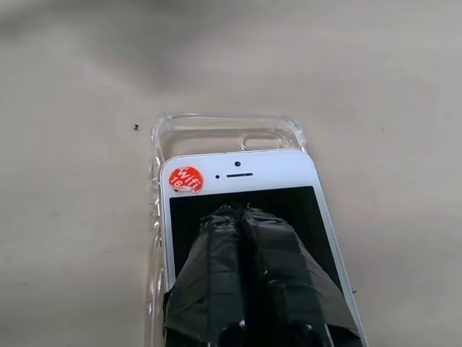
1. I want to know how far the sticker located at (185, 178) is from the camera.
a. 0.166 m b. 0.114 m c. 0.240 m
b.
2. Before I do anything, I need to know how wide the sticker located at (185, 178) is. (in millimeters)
12 mm
